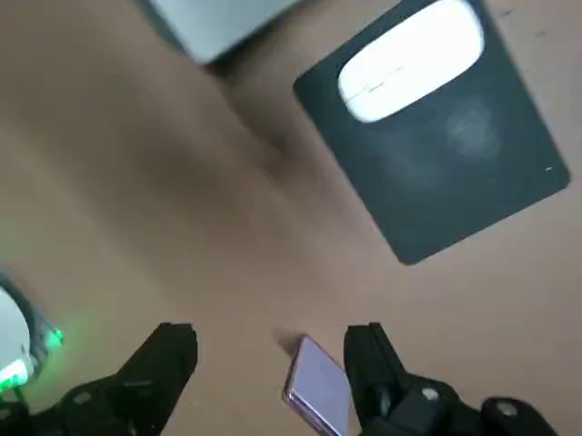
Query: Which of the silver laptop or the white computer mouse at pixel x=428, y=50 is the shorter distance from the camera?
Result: silver laptop
